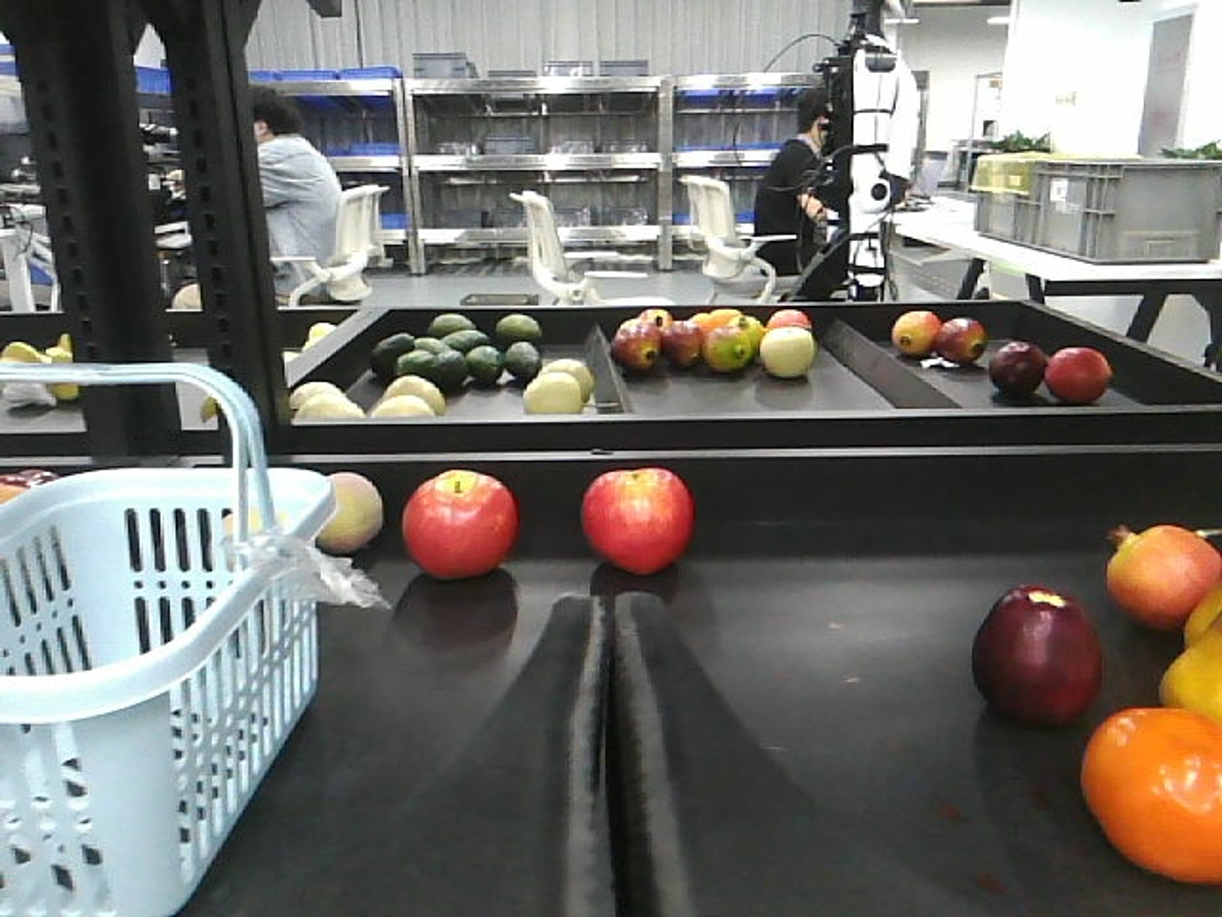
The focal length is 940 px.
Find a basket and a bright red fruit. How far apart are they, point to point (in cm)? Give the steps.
Basket: pixel (134, 669), depth: about 39.2 cm
Bright red fruit: pixel (461, 522), depth: about 77.9 cm
Offset across the image: about 7.7 cm
Depth offset = 77.9 - 39.2 = 38.7 cm
Total distance = sqrt(offset across the image^2 + depth offset^2) = sqrt(7.7^2 + 38.7^2) = 39.5 cm
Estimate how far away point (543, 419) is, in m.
1.017
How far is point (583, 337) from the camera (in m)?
1.680
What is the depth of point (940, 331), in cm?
150.8
